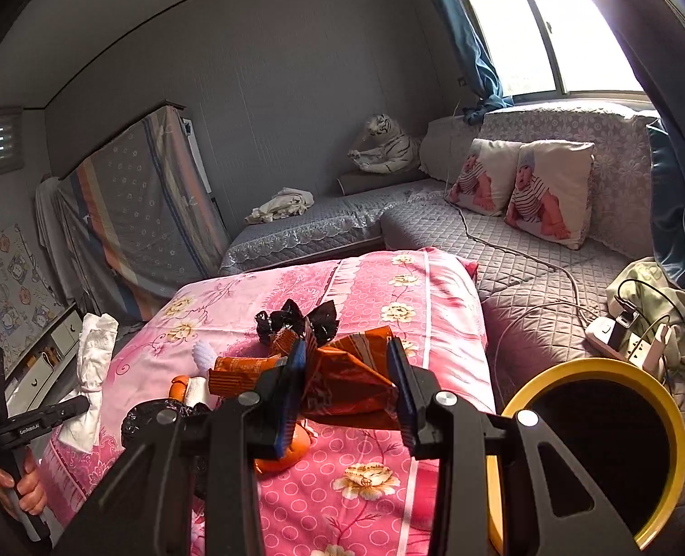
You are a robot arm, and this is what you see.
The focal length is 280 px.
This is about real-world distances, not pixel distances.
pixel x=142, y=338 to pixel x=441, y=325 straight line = 65.4 cm.
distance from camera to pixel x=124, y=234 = 179.8 cm.
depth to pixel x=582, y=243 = 65.5 cm.
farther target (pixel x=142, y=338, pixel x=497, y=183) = Pixel x=497, y=183.
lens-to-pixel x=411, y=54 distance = 190.2 cm.
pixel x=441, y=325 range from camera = 37.5 cm.
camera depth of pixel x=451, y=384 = 28.3 cm.
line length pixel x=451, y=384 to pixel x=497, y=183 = 107.0 cm.
